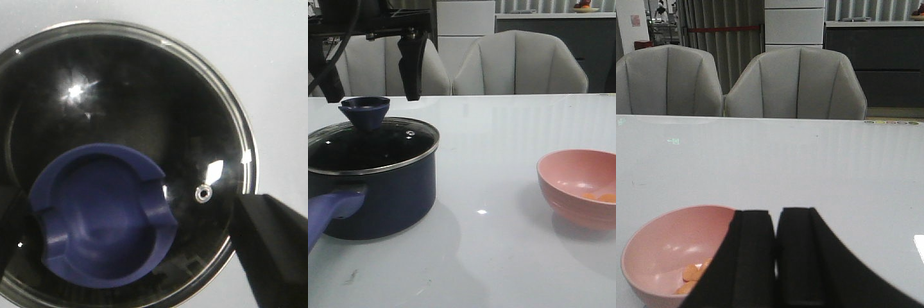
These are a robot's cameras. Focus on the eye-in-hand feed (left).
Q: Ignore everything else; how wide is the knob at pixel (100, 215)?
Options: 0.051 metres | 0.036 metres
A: 0.051 metres
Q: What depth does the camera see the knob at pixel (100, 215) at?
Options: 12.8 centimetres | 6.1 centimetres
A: 12.8 centimetres
